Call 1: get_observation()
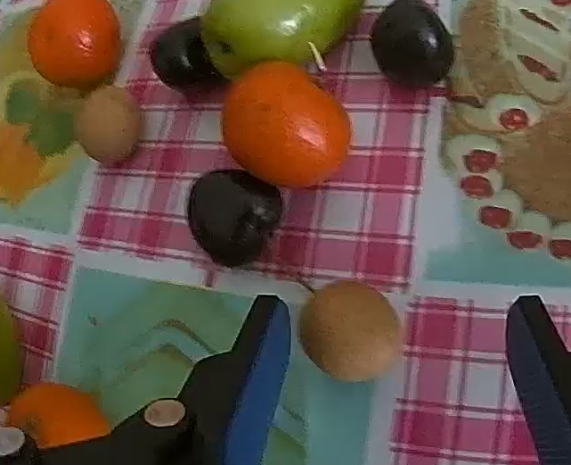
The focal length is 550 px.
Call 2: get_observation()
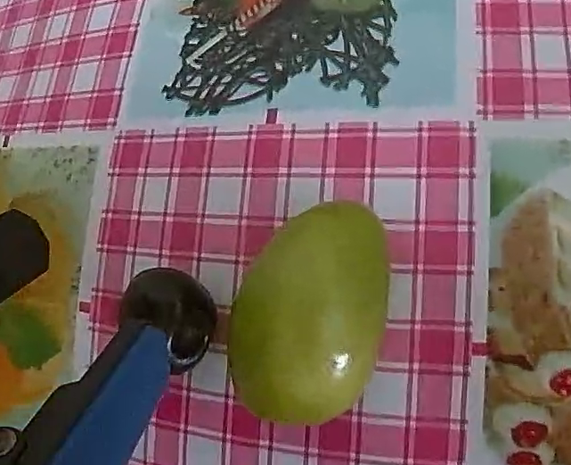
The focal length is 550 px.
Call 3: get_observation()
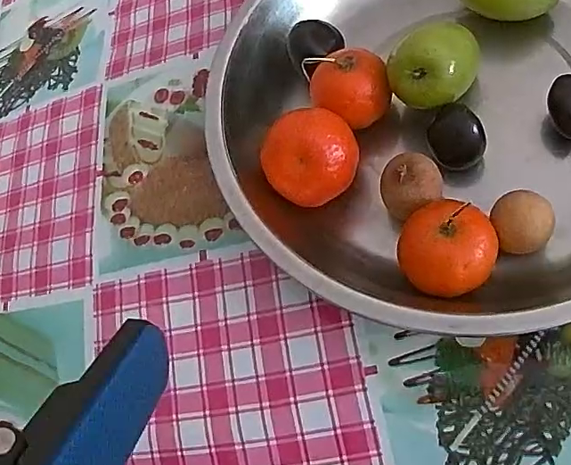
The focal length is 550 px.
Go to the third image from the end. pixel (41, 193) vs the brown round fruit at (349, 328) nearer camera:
the brown round fruit at (349, 328)
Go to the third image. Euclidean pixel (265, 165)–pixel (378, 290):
71 millimeters
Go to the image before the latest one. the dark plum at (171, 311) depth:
144 millimeters
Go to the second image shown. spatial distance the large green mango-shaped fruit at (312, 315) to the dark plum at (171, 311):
44 millimeters
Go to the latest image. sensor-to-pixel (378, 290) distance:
196 millimeters
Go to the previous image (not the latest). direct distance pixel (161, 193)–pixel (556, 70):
129 millimeters
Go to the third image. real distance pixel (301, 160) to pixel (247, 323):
72 millimeters
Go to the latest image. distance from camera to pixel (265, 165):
227 millimeters
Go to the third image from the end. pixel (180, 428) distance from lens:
81 millimeters
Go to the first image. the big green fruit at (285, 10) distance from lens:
150 millimeters
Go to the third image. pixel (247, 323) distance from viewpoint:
231 millimeters
